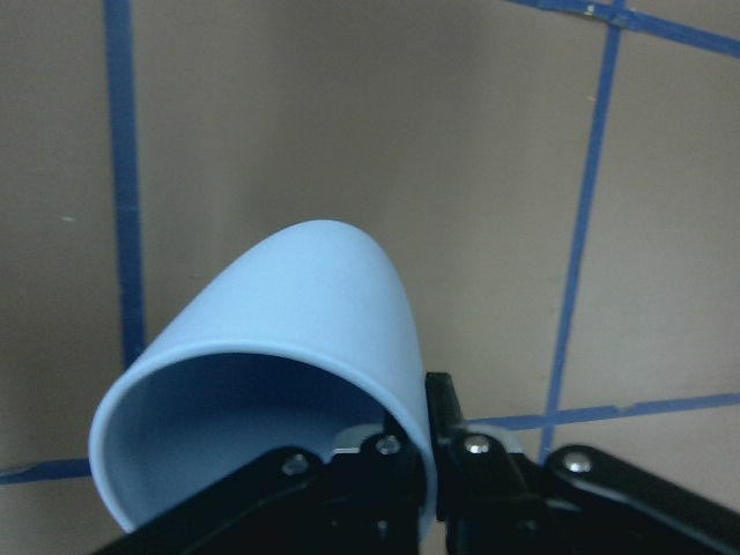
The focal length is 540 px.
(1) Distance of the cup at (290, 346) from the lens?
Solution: The camera is 11.4 centimetres from the cup at (290, 346).
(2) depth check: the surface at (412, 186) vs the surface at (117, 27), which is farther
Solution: The surface at (412, 186) is the farther one.
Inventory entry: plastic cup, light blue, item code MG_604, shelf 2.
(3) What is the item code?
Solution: MG_604
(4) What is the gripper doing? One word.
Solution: Grasping
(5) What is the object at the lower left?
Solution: A light blue cup
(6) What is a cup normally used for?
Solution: It is used for holding drinks.
